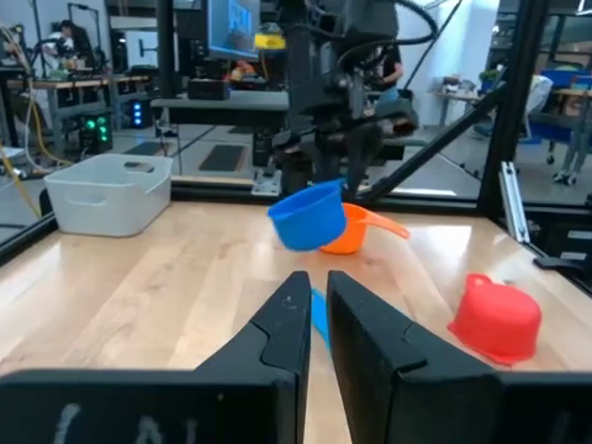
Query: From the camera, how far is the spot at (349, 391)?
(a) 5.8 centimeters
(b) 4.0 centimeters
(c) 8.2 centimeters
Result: c
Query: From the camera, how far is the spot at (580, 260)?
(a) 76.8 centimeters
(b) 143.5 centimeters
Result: a
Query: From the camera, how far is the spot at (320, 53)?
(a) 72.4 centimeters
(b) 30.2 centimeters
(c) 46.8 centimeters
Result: c
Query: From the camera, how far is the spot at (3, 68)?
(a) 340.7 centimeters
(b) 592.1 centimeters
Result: a
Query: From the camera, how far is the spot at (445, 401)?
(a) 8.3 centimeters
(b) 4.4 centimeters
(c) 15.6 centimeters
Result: b
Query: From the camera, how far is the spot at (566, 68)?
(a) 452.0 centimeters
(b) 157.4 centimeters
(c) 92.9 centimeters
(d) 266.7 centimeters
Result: a
